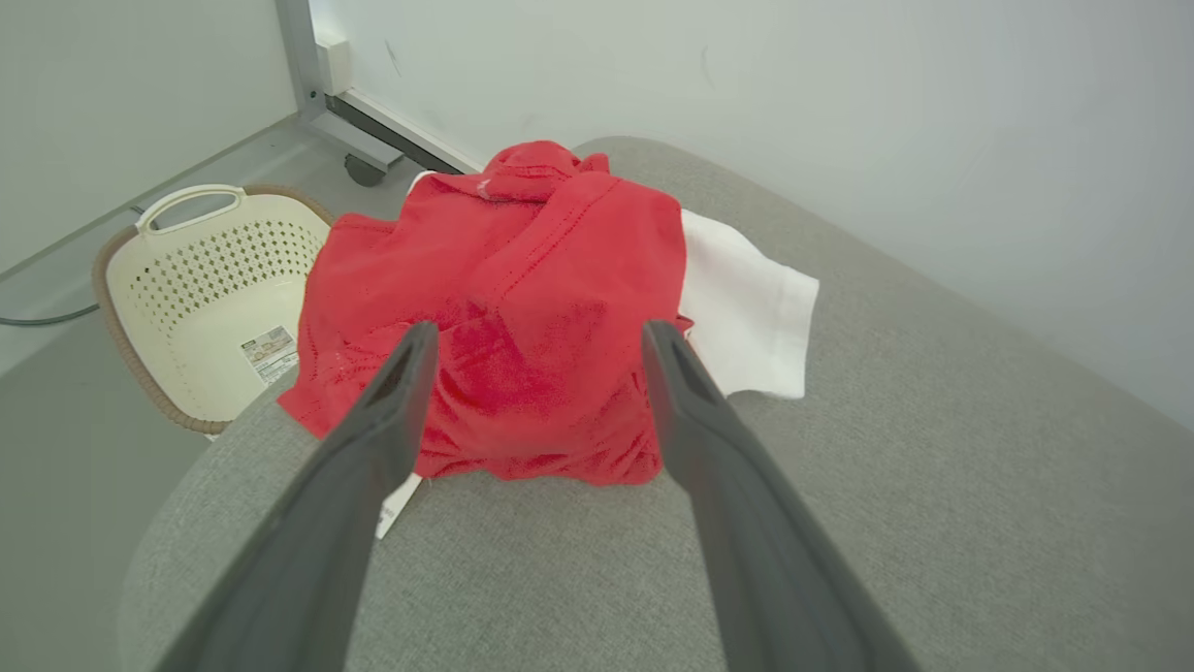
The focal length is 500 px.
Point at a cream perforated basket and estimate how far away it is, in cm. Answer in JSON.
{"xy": [189, 200], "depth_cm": 60.7}
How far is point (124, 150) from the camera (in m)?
0.595
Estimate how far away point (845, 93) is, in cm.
47.5
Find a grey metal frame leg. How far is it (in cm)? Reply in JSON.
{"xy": [286, 32], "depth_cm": 69.9}
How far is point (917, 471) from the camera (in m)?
0.266
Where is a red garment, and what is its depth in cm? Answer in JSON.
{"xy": [513, 281], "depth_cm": 19.6}
